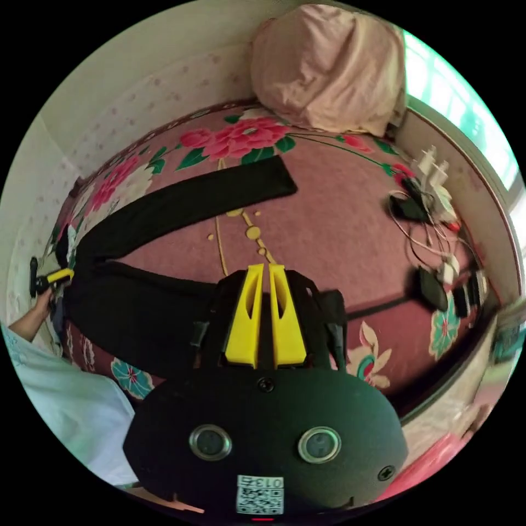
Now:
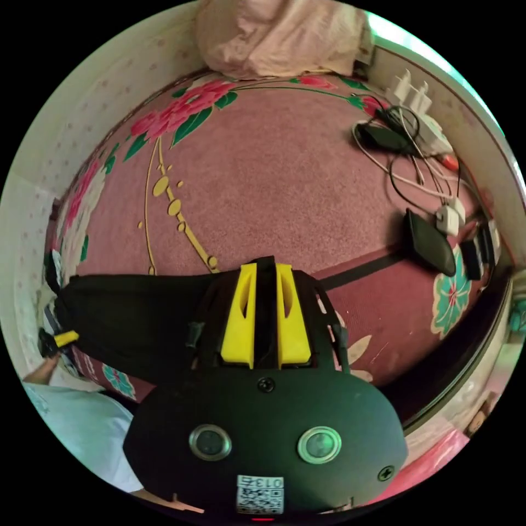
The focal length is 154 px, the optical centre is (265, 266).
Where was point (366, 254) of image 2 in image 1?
[391, 294]
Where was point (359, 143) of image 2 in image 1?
[391, 212]
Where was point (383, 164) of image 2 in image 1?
[405, 230]
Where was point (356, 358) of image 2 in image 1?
[381, 367]
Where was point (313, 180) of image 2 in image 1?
[361, 238]
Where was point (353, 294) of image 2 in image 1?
[382, 320]
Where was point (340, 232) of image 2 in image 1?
[377, 278]
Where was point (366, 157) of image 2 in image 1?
[394, 224]
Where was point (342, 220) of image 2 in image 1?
[378, 270]
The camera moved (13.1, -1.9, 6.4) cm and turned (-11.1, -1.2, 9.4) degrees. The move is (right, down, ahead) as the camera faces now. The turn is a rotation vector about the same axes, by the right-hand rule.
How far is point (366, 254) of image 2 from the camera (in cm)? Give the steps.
In image 1: (391, 294)
Lens distortion: too large to triangulate
Depth ~ 19.0 cm
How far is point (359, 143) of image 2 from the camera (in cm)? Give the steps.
In image 1: (391, 212)
Lens distortion: too large to triangulate
Depth ~ 21.0 cm
